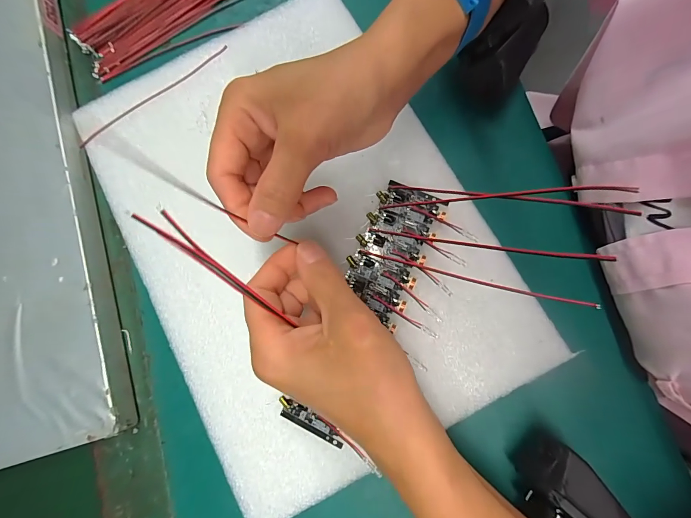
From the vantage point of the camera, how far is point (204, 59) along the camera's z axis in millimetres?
254

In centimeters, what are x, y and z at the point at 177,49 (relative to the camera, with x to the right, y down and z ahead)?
(-13.3, -16.6, 26.9)

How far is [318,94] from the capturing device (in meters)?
0.141

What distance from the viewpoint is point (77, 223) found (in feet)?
0.755

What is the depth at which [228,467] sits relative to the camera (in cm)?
20.6

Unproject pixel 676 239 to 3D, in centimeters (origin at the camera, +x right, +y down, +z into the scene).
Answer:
(16.6, -1.0, 17.1)

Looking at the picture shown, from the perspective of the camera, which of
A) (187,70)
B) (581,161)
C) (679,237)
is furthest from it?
(187,70)

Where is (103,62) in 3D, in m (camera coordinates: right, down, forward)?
(-0.190, -0.154, 0.267)

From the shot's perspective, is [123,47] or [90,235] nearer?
[90,235]

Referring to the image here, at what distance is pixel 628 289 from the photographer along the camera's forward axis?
19.0 cm

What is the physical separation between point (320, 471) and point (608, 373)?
18.8cm

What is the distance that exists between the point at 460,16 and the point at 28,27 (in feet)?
1.049

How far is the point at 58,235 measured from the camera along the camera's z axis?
0.748ft

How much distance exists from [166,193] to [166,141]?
0.041 metres

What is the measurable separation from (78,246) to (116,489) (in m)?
0.161

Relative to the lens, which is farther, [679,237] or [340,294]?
[679,237]

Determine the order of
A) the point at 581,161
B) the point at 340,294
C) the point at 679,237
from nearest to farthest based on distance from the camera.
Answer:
the point at 340,294 → the point at 679,237 → the point at 581,161

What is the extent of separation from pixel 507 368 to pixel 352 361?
0.121 meters

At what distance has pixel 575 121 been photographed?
0.695 ft

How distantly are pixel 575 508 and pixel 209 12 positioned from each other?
40.3 centimetres

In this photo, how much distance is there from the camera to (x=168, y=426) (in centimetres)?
22.4

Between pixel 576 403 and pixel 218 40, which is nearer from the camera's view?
pixel 576 403

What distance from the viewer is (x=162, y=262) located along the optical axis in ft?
0.754
